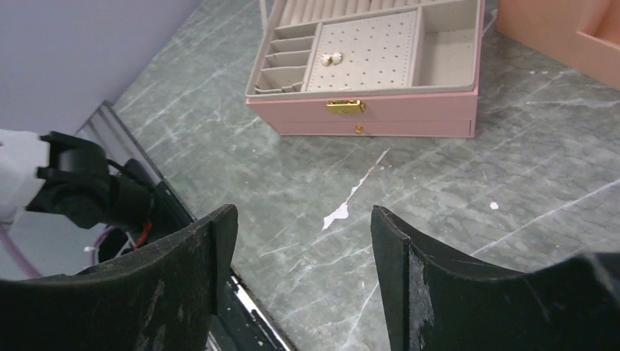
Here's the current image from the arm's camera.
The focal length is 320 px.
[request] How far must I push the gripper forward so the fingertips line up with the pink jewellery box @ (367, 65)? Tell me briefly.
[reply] Still 195mm.
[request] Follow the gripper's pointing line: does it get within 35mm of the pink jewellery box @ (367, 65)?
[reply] No
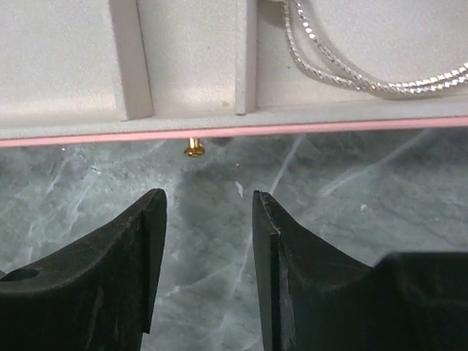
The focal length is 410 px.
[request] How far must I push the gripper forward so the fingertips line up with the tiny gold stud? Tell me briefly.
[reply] Still 10mm.
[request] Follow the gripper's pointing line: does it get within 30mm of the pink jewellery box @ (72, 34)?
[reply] No
